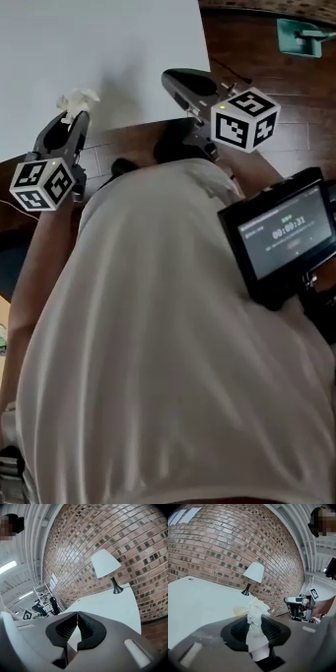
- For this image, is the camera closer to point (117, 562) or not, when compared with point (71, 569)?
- yes
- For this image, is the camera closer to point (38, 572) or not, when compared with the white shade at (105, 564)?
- no
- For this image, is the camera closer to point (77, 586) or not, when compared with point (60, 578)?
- yes
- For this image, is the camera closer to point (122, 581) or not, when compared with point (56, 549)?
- yes
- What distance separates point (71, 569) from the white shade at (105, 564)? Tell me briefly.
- Around 57 cm, point to point.
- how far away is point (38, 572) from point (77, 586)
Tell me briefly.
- 309 cm or so.
